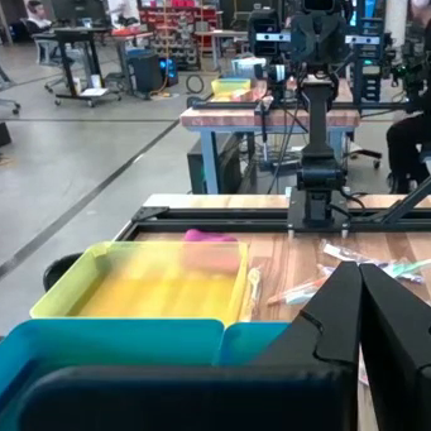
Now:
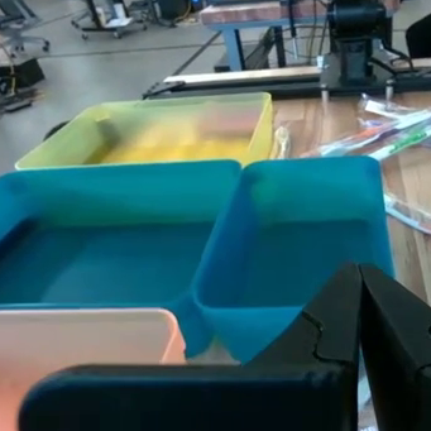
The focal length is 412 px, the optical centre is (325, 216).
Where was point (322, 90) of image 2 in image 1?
[289, 229]
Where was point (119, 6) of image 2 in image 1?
[96, 77]
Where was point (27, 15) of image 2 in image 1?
[1, 80]
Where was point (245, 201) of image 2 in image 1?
[226, 357]
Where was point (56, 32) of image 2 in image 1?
[28, 95]
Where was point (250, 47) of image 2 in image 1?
[223, 138]
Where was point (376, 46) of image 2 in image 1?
[334, 195]
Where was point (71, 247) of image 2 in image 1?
hidden
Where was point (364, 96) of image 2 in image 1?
[323, 240]
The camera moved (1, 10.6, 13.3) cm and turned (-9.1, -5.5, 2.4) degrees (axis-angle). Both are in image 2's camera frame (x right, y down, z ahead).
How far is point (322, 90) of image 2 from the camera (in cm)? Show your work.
In image 1: (289, 229)
Lens distortion: small
Without the rotation = (289, 229) rotated by (9.1, 5.5, -2.4) degrees = (328, 164)
Disparity in y = 164 - 90 = 74 px
Pixels from centre = 164 - 216 = -52 px
Depth = (focal length * move down - pixels from centre * move ahead) / disparity = (412 * 10.6 - (-52) * 13.3) / 74 = (4367.2 - (-691.6)) / 74 = 5058.8 / 74 = 68.4 cm
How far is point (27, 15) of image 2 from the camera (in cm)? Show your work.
In image 1: (1, 80)
Lens distortion: too large to triangulate
Estimated depth ~ 455.8 cm
